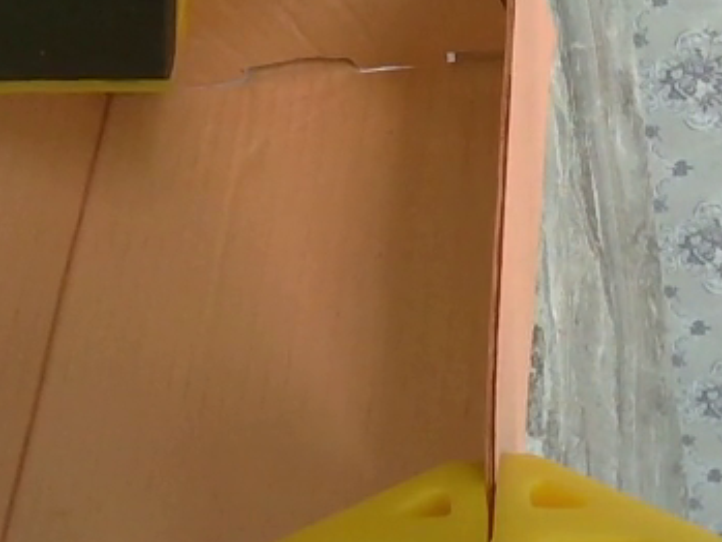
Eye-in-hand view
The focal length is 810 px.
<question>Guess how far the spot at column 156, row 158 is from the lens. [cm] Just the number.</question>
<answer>15.9</answer>
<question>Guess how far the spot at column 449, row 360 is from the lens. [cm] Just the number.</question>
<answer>12.9</answer>
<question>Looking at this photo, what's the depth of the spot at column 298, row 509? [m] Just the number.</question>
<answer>0.135</answer>
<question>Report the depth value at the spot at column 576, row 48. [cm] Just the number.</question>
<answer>41.1</answer>
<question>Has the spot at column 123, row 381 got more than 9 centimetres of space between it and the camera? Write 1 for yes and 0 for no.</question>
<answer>1</answer>
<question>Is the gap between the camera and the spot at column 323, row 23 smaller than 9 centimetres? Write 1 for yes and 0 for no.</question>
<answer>0</answer>
